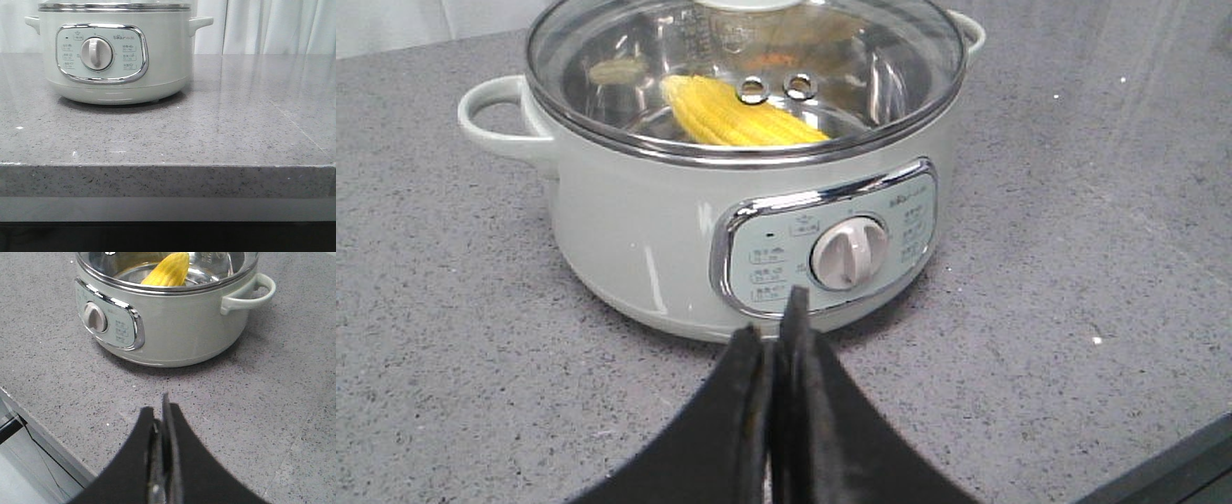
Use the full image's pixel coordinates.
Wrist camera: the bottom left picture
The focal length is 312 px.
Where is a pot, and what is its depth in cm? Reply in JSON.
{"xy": [169, 307], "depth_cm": 33.9}
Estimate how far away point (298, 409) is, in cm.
38.5
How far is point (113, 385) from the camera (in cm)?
41.2
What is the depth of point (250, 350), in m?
0.458
